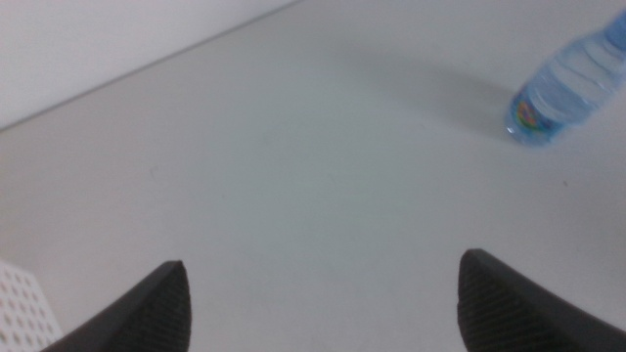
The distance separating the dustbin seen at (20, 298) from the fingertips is 314 millimetres.
